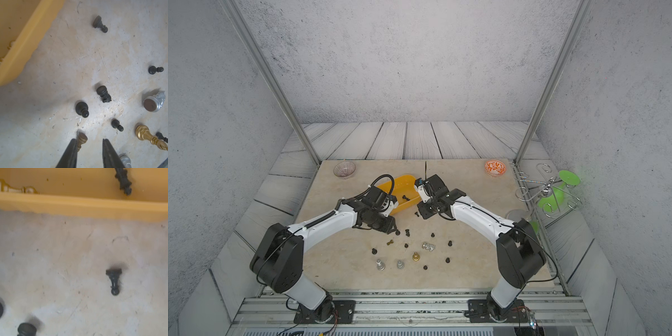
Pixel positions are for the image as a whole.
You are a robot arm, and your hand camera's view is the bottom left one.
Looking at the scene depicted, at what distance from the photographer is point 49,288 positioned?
23.4 centimetres

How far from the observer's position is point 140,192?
23.0 cm

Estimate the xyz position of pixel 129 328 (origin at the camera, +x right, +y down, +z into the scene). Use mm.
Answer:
(43, 67, 215)

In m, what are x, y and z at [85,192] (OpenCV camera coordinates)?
(0.002, -0.057, 0.240)

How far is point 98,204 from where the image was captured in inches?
6.69

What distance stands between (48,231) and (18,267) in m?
0.046

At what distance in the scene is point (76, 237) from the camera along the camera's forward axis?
237 mm

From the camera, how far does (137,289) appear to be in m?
0.219

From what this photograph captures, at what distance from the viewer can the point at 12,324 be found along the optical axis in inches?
9.28

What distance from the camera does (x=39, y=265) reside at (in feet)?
0.786

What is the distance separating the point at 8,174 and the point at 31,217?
2.08 inches

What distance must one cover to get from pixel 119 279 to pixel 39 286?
0.264 feet

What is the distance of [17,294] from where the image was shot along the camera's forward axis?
0.785 ft

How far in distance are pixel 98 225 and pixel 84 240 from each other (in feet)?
0.066

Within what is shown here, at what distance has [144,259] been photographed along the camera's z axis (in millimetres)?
222

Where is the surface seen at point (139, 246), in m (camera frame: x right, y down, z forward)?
(0.055, -0.005, 0.225)

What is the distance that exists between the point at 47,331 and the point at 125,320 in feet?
0.251
